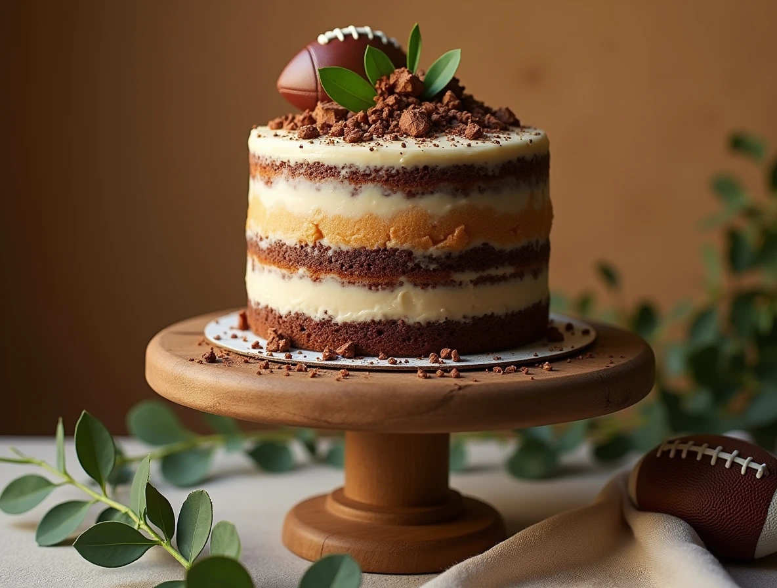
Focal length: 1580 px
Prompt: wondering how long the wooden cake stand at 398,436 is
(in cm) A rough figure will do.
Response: about 24 centimeters

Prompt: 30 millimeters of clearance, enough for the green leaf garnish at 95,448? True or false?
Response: true

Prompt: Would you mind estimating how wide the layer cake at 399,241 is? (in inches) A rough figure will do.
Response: about 6 inches

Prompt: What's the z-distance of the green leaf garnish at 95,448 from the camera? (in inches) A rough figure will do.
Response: about 32 inches

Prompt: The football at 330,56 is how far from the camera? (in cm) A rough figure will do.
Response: about 83 centimeters

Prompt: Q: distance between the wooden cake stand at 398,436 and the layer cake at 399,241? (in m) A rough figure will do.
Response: about 0.12 meters

